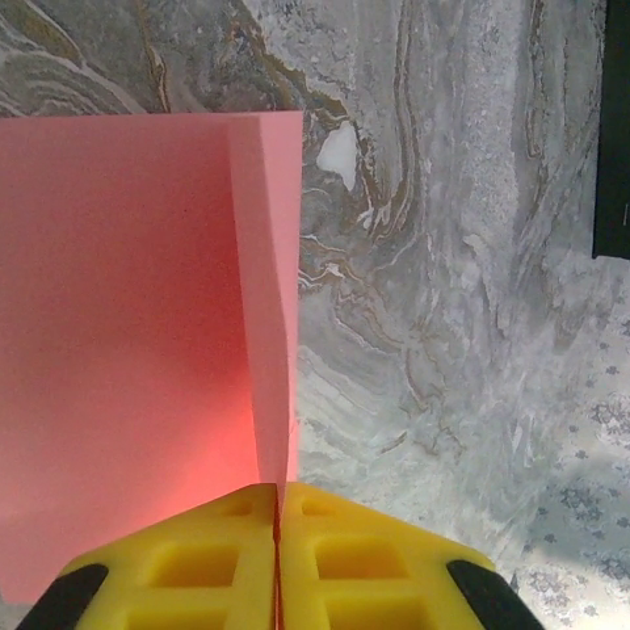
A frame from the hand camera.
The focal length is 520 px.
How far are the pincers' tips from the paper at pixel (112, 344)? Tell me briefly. Approximately 1.9 inches.
